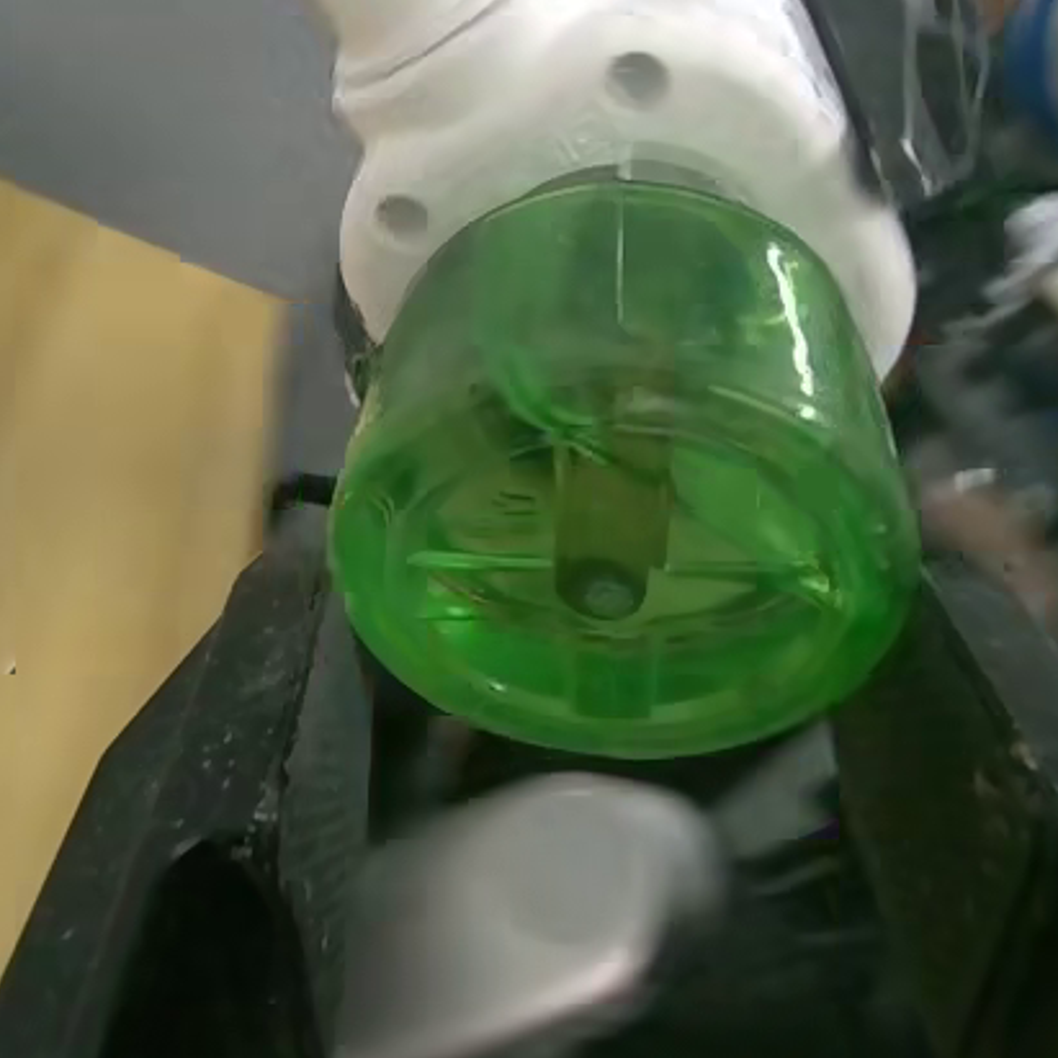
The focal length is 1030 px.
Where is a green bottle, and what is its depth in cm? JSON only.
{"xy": [626, 531], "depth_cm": 7.2}
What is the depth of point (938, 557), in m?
0.08
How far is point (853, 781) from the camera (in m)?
0.08
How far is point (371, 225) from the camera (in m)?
0.10
